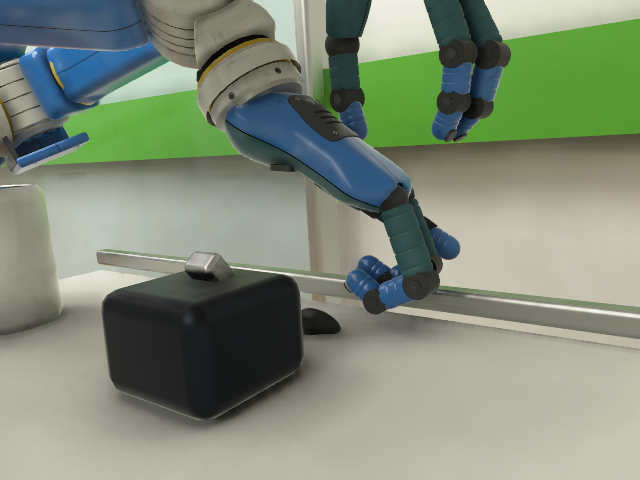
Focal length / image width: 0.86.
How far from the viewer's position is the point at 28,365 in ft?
0.982

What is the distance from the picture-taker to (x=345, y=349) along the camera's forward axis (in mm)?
295

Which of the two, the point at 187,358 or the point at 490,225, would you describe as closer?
the point at 187,358

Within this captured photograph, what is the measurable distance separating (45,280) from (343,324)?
20.5 cm

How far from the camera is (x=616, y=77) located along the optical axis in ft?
2.158

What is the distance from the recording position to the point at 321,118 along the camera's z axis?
0.313 meters

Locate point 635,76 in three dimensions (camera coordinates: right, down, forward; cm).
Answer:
(36.9, -19.1, 64.6)

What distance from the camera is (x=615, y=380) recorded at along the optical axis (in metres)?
0.240

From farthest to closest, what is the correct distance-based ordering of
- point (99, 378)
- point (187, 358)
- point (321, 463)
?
point (99, 378)
point (187, 358)
point (321, 463)

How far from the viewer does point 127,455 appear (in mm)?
203

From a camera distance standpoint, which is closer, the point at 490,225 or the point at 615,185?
the point at 615,185

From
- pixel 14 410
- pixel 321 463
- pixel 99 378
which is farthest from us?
pixel 99 378

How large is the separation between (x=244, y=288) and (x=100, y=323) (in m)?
0.176

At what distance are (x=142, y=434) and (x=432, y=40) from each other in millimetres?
779

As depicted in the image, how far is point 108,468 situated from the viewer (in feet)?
0.642

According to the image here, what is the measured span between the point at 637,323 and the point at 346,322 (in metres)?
0.157

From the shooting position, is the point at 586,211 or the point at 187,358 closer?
the point at 187,358

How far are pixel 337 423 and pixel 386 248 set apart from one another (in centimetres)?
75.5

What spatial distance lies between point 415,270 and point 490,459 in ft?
0.414

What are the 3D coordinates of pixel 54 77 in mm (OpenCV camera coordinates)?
(-358, -219, 745)

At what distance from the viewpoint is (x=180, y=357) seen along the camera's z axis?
0.707ft

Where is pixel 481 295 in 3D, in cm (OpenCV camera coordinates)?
(9.6, 3.3, 33.0)

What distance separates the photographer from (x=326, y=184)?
1.005 feet
